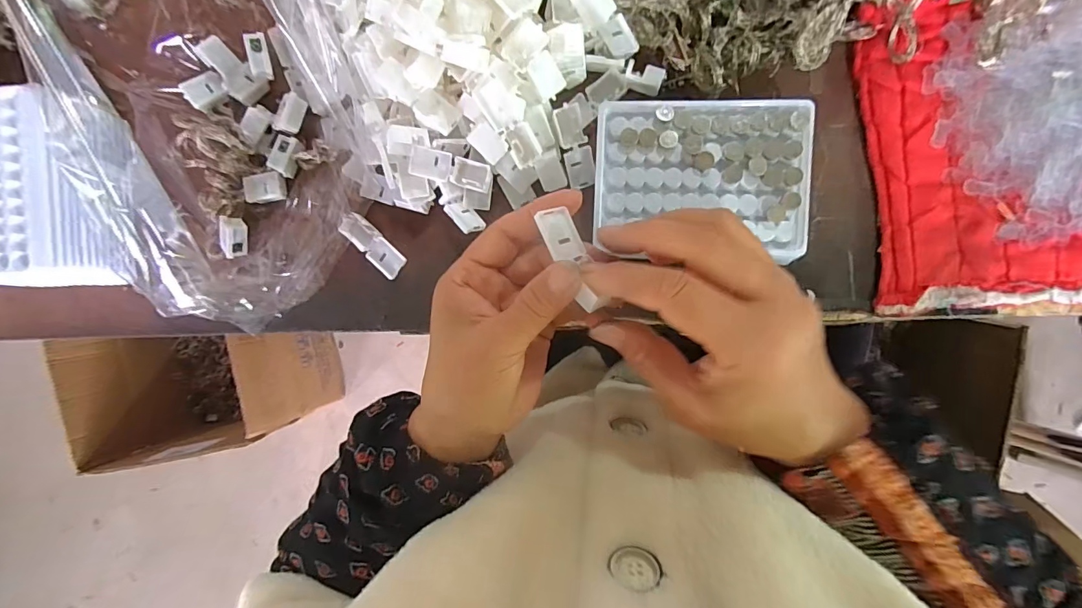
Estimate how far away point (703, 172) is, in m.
0.29
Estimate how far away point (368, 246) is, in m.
0.33
